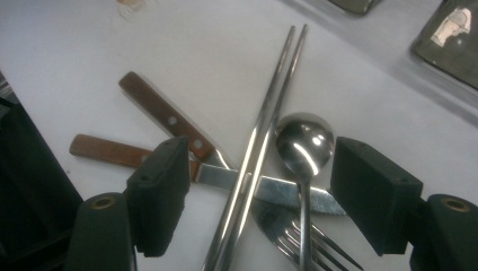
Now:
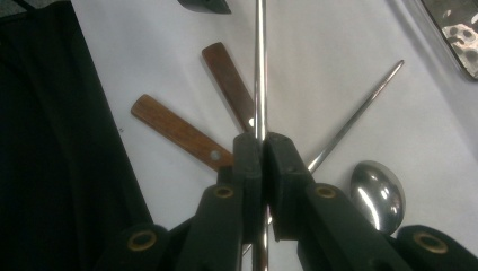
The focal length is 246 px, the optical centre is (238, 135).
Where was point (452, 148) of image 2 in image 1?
[365, 74]
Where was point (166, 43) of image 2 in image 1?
[92, 91]
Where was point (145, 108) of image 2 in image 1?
[80, 144]
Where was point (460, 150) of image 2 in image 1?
[373, 73]
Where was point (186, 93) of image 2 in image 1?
[116, 121]
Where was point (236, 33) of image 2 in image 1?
[146, 61]
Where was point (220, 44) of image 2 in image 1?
[131, 72]
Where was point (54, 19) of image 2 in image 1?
[17, 116]
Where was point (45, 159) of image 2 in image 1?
[20, 230]
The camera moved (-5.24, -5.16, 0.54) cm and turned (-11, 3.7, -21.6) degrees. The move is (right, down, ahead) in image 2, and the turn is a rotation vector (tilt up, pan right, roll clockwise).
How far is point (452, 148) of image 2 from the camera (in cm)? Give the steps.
Same point in image 1: (365, 74)
Lens distortion: small
Corrected for the turn = (365, 74) rotated by (11, -3.7, 21.6) degrees = (374, 76)
Disparity in x = 374 − 452 = -78 px
Pixels from centre = 374 − 238 = 136 px
Depth = (focal length × move right − pixels from centre × move ahead) ÷ disparity = (246 × (-5.24) − 136 × 0.54) ÷ (-78) = (-1289.04 − 73.44) ÷ (-78) = -1362.48 ÷ (-78) = 17.5 cm
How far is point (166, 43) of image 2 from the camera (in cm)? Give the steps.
Same point in image 1: (92, 91)
Lens distortion: small
Corrected for the turn = (92, 91) rotated by (11, -3.7, 21.6) degrees = (97, -24)
Disparity in x = 97 − 166 = -69 px
Pixels from centre = 97 − 238 = -141 px
Depth = (focal length × move right − pixels from centre × move ahead) ÷ disparity = (246 × (-5.24) − (-141) × 0.54) ÷ (-69) = (-1289.04 − (-76.14)) ÷ (-69) = -1212.9 ÷ (-69) = 17.6 cm
